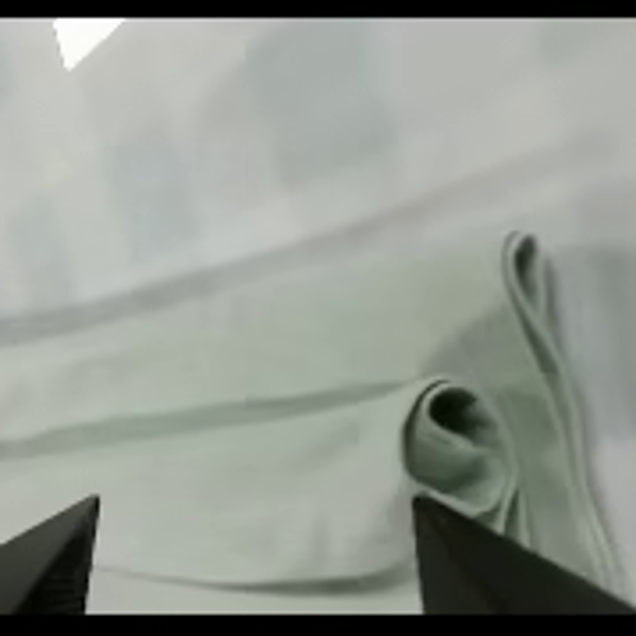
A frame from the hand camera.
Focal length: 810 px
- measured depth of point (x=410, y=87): 20 cm
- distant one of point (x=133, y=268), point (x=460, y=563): point (x=133, y=268)
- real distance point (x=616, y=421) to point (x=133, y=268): 17 cm
